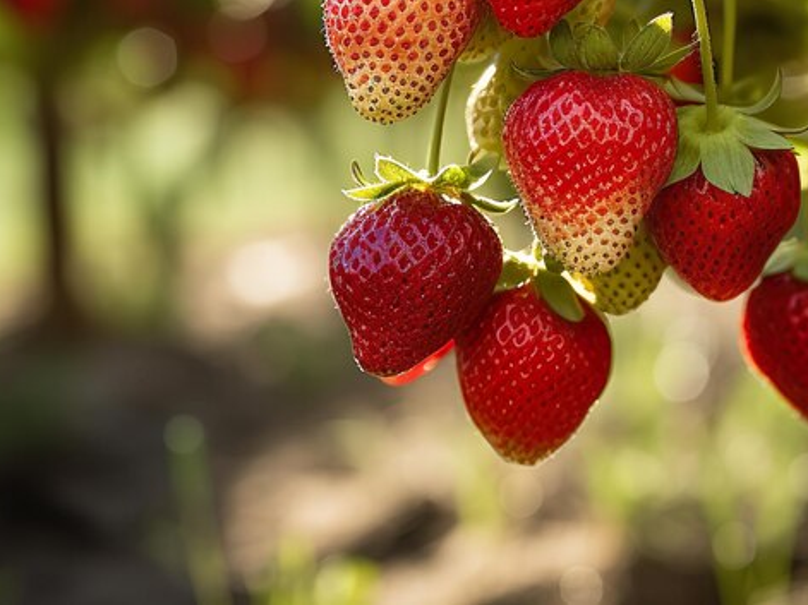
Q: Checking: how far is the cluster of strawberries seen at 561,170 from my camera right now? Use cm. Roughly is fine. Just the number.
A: 42
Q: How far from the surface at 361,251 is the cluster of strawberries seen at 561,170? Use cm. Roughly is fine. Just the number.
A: 5
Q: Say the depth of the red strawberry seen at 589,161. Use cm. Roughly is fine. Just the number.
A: 41
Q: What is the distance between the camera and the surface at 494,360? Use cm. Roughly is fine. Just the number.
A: 45
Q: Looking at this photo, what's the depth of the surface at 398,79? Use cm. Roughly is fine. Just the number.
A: 41
